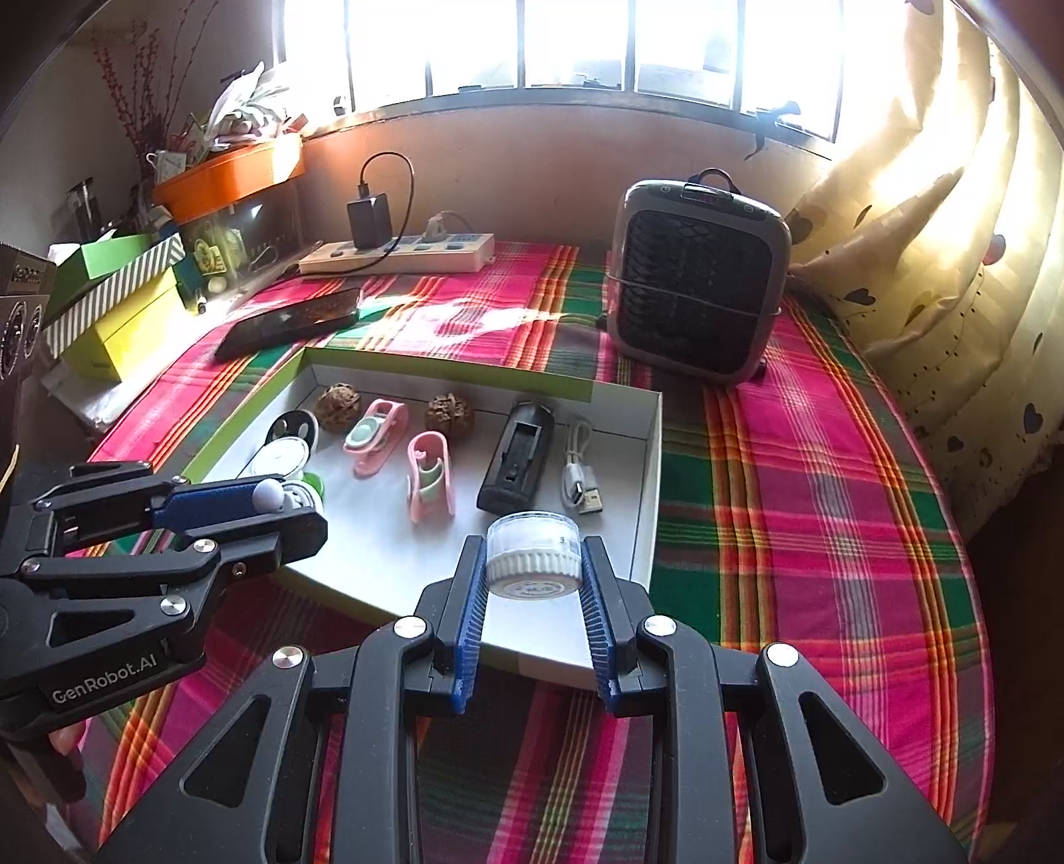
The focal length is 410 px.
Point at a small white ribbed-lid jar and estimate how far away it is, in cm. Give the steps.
Position in the image: (534, 555)
Edge pixels: (485, 555), (581, 555)
Apparent size = 581 − 485 = 96 px
Real size ≈ 2.6 cm
Distance = focal length × real size / apparent size = 410 × 2.6 / 96 = 11.1 cm
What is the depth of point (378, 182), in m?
0.505
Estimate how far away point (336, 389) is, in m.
0.226
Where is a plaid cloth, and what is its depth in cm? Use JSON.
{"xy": [832, 499], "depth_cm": 19.9}
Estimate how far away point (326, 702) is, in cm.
6.2
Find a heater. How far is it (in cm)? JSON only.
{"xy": [699, 286], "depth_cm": 22.5}
